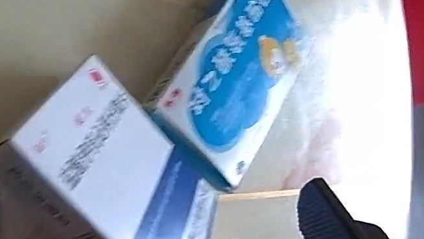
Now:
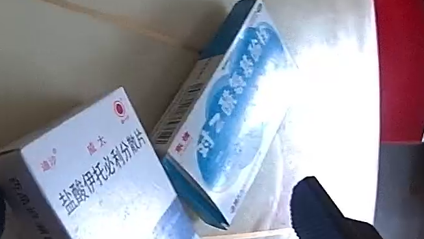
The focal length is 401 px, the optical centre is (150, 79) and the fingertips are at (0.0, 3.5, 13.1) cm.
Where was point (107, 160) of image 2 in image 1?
[97, 127]
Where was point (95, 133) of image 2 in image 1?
[81, 104]
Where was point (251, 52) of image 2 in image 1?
[250, 13]
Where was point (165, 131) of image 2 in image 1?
[158, 89]
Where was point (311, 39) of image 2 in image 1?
[329, 2]
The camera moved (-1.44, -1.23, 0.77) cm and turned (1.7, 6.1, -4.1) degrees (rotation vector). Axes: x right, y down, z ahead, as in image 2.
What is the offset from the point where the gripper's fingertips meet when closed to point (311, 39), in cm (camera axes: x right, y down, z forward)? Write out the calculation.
Same point in image 1: (329, 2)
Lens distortion: too large to triangulate
Depth by eye ~ 28.5 cm
Right of the camera ~ 12.1 cm
Down from the camera ~ -3.0 cm
From the fingertips = (right, down, depth) - fingertips = (12.1, -3.0, 28.5) - (0.0, 3.5, 13.1) = (12.1, -6.5, 15.4) cm
Between the fingers? no
